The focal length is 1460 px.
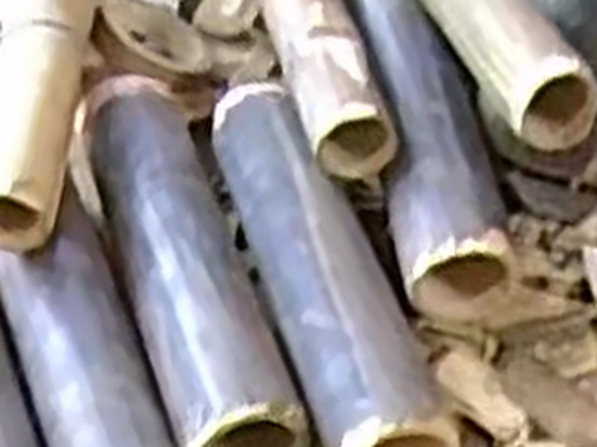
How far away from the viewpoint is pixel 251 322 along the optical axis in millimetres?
692

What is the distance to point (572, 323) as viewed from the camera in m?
0.739

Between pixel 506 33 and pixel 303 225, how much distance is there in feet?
0.458

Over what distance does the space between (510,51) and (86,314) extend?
244mm

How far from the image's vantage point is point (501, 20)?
0.734 m

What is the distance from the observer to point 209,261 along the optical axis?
0.720 metres

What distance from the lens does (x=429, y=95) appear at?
0.778m

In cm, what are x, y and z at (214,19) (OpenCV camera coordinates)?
(-5.1, -12.5, 91.4)

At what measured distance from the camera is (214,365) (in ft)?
2.177

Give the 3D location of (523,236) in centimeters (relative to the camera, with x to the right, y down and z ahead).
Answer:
(12.1, 0.7, 77.8)

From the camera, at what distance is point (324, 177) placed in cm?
75.5

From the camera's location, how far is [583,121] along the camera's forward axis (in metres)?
0.712

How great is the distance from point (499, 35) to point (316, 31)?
0.116m

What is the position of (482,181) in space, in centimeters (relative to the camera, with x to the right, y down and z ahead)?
(9.5, -2.2, 74.9)

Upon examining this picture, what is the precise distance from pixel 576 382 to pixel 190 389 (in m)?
0.196

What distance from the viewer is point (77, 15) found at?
0.823m

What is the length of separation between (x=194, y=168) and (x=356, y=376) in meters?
0.185

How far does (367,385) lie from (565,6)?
9.51 inches
